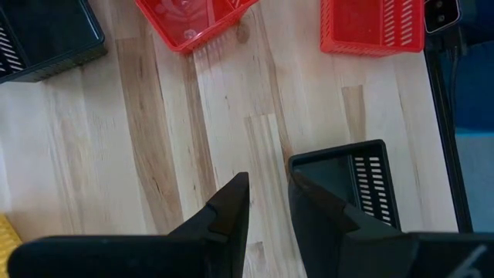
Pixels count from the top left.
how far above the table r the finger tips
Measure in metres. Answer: 0.198 m
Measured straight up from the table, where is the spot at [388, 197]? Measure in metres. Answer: 0.051 m
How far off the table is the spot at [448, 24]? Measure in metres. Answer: 0.027 m
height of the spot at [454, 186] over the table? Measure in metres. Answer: 0.000 m
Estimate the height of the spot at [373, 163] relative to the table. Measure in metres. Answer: 0.038 m
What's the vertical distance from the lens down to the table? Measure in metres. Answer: 0.306 m
